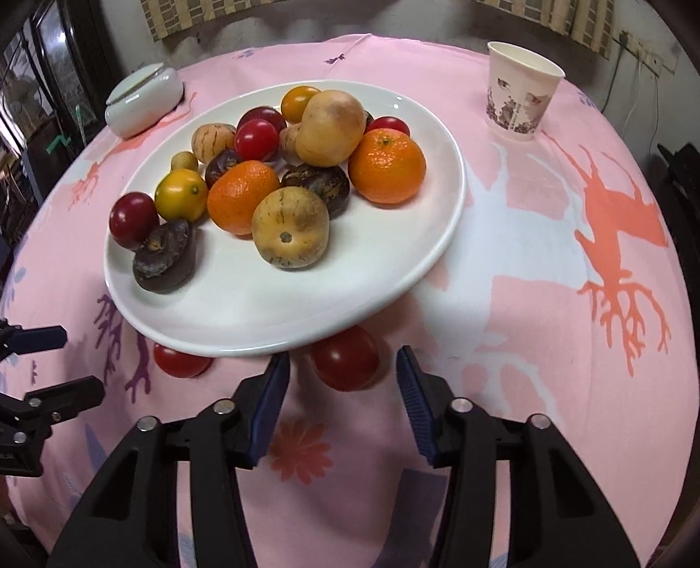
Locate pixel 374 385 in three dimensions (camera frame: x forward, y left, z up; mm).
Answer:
(127, -12, -49)

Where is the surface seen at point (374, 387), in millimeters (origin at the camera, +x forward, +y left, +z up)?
(126, -12, -50)

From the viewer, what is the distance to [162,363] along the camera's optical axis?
4.65 inches

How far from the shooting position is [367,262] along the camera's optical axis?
0.146 meters

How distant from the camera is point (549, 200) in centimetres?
16.2

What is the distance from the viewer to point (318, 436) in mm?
117

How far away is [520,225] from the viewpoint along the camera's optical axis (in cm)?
15.6

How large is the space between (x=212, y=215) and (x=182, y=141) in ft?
0.450

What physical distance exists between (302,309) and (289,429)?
0.198 feet

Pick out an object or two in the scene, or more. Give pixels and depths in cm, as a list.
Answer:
- paper cup (519, 97): 15.8 cm
- white plate (267, 314): 13.7 cm
- white lidded dish (143, 100): 24.2 cm

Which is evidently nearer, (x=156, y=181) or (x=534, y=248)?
(x=534, y=248)

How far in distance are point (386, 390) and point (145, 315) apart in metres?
0.130

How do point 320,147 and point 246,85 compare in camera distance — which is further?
point 246,85

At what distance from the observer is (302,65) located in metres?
0.286

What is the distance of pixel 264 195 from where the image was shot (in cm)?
13.7

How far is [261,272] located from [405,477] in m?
0.131

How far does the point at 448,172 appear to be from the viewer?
0.150 m
